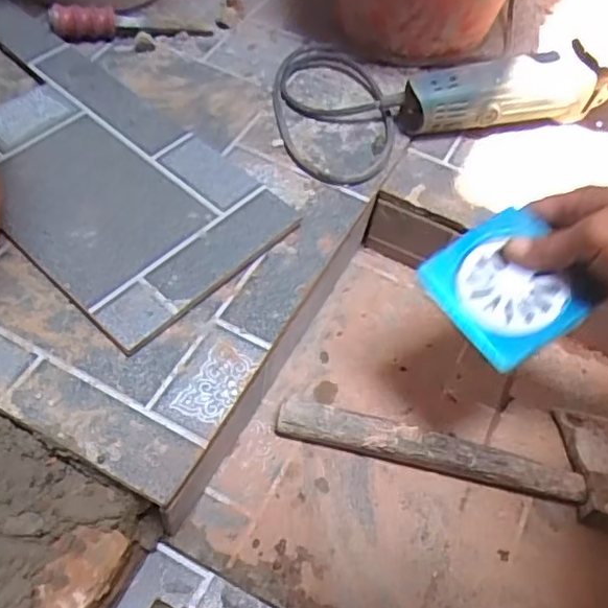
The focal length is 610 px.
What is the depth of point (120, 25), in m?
0.679
